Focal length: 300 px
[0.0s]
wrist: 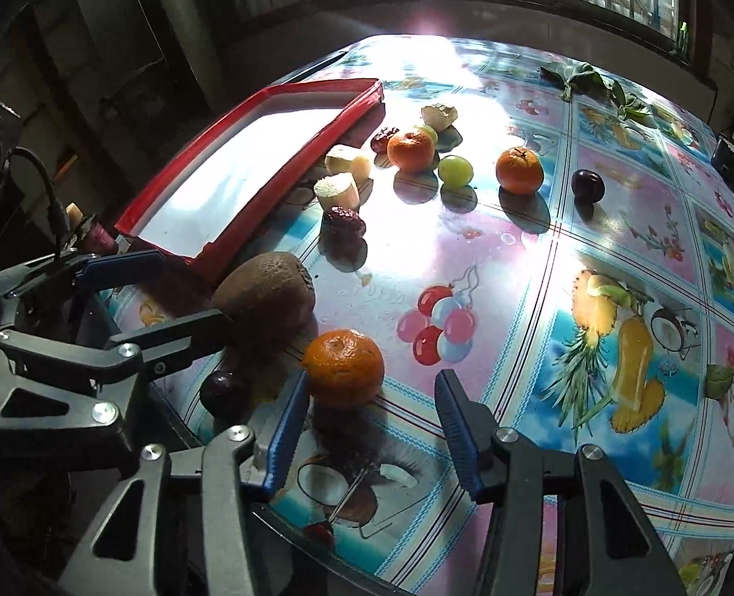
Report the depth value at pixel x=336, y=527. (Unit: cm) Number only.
10.7
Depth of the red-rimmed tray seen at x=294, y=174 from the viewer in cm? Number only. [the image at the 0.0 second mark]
22.2
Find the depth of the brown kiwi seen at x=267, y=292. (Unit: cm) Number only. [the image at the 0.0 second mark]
14.0
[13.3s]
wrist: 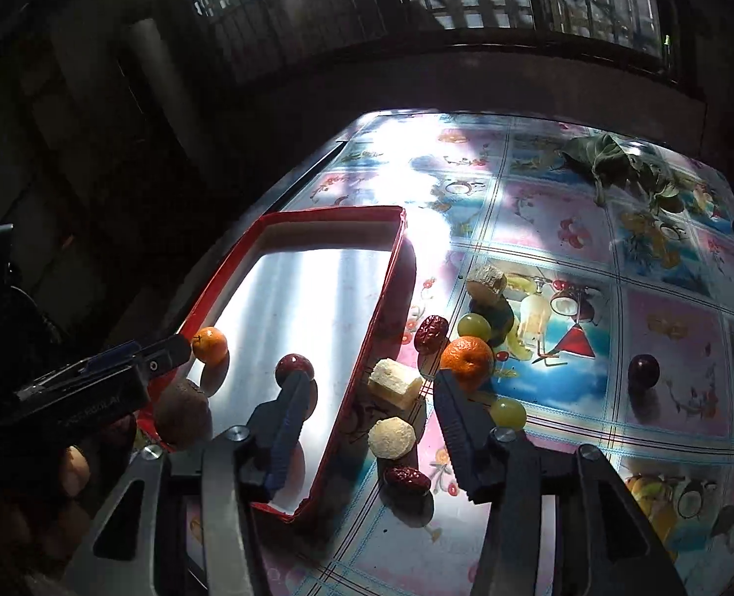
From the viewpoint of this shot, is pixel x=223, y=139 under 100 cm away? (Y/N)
N
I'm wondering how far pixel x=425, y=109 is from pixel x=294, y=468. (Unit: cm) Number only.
68.2
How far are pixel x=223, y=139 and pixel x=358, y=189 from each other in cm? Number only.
177.1
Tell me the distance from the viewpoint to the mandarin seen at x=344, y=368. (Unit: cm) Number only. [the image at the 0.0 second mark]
11.8
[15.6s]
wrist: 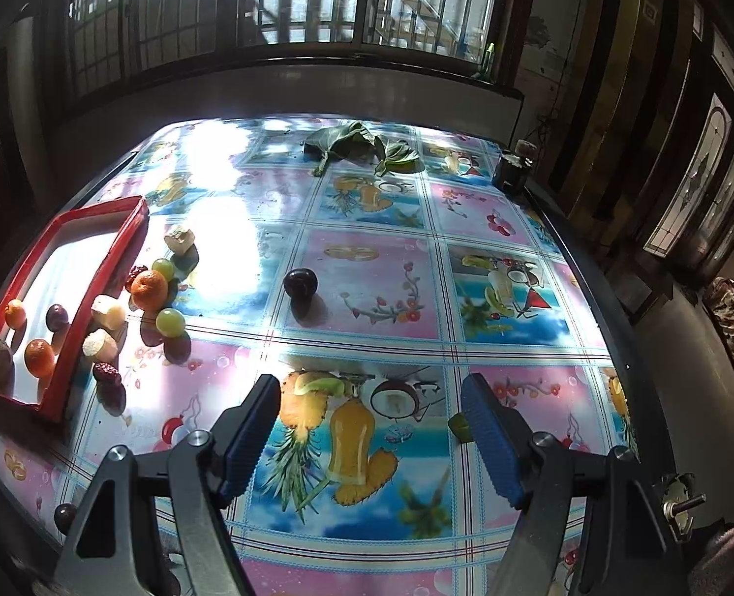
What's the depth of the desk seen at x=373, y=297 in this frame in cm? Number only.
26.0
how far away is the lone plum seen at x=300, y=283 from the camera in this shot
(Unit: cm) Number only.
23.7
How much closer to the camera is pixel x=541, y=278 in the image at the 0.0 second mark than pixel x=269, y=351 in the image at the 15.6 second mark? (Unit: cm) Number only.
6.0
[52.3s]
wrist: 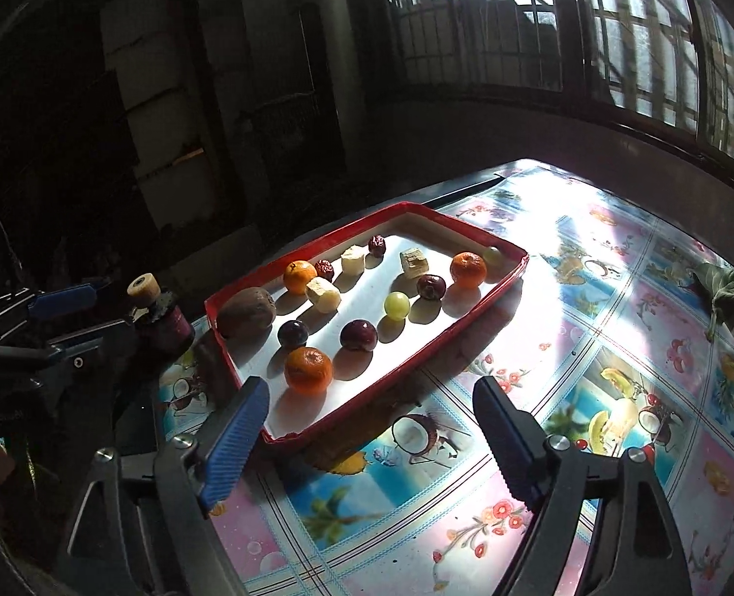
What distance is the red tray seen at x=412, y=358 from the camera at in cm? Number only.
20.5
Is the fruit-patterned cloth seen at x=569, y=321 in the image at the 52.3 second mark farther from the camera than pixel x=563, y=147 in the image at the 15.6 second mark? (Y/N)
N
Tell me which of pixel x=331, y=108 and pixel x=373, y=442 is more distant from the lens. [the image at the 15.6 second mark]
pixel x=331, y=108
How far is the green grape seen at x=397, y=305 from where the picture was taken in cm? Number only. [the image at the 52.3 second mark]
26.2
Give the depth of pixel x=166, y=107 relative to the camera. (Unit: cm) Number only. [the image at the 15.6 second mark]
99.5
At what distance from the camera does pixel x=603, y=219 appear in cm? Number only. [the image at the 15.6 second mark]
112.0
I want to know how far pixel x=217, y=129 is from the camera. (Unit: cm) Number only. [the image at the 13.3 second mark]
156.5
